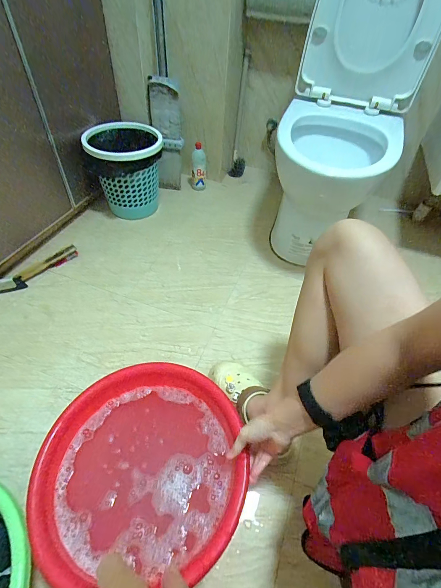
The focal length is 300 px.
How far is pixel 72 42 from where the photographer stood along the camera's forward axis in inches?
39.96

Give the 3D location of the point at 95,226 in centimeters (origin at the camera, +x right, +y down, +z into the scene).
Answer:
(-47.7, -25.9, 114.4)

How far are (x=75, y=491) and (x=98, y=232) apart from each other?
0.852 m

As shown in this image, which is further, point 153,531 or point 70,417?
point 70,417

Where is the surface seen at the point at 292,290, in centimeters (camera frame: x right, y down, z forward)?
(22.9, -1.3, 96.0)

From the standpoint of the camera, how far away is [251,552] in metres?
0.551

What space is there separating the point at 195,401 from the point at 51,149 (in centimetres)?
89.0

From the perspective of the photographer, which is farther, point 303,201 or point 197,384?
point 303,201

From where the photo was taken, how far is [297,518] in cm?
57.9

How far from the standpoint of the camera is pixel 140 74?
1.034 metres

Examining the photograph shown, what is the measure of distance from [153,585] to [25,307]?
2.440 feet

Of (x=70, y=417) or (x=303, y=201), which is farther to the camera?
(x=303, y=201)

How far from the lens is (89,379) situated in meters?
0.746

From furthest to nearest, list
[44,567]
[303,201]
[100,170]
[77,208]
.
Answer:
1. [77,208]
2. [100,170]
3. [303,201]
4. [44,567]

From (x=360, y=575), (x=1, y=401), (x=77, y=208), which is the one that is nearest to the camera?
(x=360, y=575)

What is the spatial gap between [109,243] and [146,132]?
1.381 feet

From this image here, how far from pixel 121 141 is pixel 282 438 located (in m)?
1.125

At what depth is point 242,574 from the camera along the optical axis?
53.0 centimetres

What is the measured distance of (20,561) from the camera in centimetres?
43.9

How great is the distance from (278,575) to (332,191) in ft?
2.679

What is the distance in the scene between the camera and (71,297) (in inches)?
35.31

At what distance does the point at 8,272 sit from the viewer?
2.934 feet

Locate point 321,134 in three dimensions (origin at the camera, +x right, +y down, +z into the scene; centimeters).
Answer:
(32.3, -51.1, 95.9)
